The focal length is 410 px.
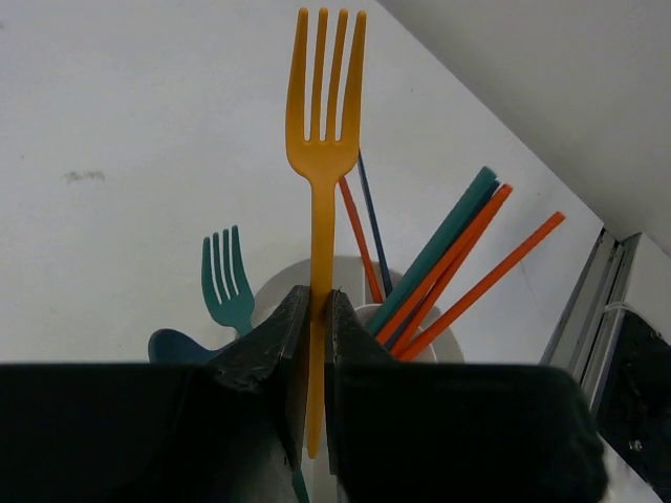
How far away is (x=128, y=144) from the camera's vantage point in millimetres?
340

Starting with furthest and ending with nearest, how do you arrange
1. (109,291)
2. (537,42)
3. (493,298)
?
(537,42)
(493,298)
(109,291)

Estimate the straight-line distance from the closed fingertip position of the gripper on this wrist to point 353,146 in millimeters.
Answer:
57

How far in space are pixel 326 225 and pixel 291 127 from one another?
0.104 feet

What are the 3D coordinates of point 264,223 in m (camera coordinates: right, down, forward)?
(-0.061, -0.027, 0.358)

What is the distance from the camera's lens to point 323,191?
0.128 metres

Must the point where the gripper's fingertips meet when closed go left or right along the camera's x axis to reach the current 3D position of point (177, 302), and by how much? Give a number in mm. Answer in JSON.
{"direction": "left", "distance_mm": 107}

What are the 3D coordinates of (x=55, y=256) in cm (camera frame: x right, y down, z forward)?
(-18.8, 0.1, 27.3)

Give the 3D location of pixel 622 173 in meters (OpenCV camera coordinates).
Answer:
(0.431, -0.123, 0.613)

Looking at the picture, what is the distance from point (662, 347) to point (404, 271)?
0.360 m

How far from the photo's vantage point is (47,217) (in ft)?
0.930

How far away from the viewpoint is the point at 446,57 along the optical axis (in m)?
0.688

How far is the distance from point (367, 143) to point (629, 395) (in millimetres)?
394

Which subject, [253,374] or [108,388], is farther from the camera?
[253,374]

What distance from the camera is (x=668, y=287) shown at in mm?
583

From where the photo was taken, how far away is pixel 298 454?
94 millimetres

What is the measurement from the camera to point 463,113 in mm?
599

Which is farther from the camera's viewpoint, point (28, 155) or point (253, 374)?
point (28, 155)

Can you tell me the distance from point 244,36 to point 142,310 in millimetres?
355

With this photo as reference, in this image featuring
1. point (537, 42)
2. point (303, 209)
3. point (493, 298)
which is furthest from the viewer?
point (537, 42)

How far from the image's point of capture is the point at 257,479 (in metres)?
0.062

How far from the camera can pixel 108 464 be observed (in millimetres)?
30

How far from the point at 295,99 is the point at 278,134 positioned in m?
0.309

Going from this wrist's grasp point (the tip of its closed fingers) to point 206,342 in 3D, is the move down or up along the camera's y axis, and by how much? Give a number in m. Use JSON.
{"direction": "down", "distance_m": 0.044}

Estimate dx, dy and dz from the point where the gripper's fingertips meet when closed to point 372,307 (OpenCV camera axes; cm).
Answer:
(2.6, 1.1, 7.1)

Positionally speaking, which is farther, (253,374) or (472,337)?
(472,337)

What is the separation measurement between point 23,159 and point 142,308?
0.143m
